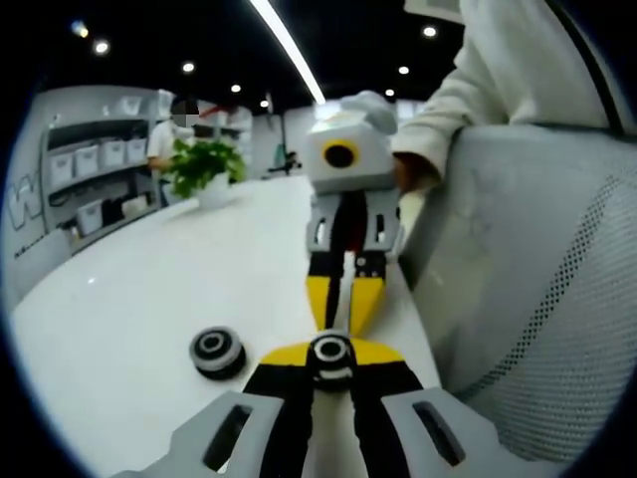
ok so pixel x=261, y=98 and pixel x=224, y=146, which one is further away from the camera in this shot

pixel x=261, y=98

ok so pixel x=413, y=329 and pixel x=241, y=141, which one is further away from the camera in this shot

pixel x=241, y=141

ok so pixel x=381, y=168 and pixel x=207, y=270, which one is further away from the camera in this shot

pixel x=207, y=270

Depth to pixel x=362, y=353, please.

9.6 centimeters

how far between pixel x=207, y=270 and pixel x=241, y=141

446.2 centimeters

